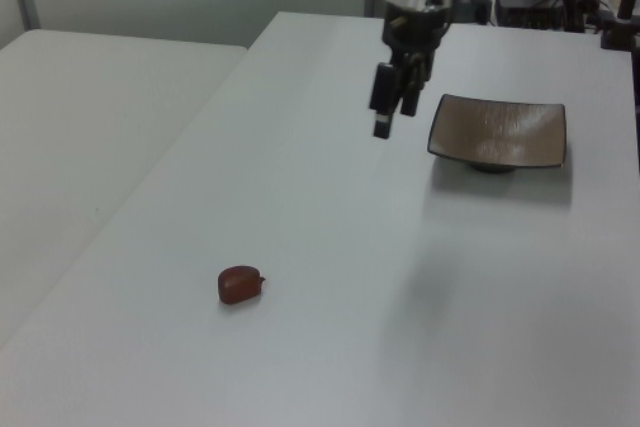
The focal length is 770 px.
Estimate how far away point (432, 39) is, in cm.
95.8
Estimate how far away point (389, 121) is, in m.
0.999
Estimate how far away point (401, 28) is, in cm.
95.1
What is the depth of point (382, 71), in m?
0.955
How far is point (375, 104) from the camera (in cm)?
97.6
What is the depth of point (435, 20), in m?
0.944
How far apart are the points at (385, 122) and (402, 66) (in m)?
0.073
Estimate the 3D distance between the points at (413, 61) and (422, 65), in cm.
1.7
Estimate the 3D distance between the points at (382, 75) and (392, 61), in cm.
3.3
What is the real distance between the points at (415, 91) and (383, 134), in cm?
10.4
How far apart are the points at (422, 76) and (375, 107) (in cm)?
10.4
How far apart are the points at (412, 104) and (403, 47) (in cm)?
13.1
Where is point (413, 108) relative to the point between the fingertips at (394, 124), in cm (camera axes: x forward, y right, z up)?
2.1, 3.1, 2.6
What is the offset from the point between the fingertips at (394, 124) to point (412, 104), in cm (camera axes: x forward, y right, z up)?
2.0, 2.9, 3.1
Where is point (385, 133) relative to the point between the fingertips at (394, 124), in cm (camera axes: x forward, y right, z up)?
-4.3, -2.1, -1.7
